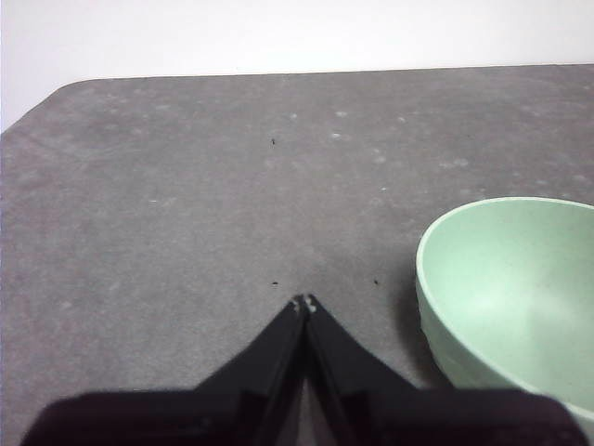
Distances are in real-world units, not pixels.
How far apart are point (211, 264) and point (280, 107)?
1.135ft

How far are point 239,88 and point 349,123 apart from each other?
219 millimetres

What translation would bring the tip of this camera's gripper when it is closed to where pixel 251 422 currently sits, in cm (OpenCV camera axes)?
(-0.8, 0.2, -7.1)

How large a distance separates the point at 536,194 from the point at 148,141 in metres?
0.430

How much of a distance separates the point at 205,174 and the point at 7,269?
193 mm

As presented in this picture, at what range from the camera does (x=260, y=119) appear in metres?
0.569

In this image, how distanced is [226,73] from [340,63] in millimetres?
199

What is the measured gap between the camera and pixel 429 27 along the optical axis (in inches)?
28.34

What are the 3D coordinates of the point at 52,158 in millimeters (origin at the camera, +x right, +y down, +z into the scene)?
(-284, -74, 478)

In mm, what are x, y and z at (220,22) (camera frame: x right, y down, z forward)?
(-137, -329, 693)

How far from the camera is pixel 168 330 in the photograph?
0.271 m

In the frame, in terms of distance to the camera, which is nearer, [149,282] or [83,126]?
[149,282]

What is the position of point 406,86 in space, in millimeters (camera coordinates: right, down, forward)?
(162, -218, 674)

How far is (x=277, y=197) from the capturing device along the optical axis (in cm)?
40.4

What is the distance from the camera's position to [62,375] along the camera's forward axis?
245 millimetres

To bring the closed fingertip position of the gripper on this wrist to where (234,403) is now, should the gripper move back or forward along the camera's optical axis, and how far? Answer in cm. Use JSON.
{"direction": "back", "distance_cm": 7.8}

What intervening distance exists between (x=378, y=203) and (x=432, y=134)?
0.180 meters

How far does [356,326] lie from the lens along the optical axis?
0.895ft

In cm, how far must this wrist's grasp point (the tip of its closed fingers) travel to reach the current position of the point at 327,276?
18.1

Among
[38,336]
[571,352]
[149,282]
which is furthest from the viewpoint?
[149,282]

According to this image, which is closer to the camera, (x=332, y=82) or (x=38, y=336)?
(x=38, y=336)

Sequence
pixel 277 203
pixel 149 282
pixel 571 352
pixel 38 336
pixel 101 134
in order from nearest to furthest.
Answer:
pixel 571 352 → pixel 38 336 → pixel 149 282 → pixel 277 203 → pixel 101 134

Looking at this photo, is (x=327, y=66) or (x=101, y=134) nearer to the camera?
(x=101, y=134)

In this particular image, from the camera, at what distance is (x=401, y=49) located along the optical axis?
0.737 m

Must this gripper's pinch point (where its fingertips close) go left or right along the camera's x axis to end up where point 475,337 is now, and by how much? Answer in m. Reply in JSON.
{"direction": "right", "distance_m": 0.102}

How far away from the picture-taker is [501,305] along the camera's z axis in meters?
0.267

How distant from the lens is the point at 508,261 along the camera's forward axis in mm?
268
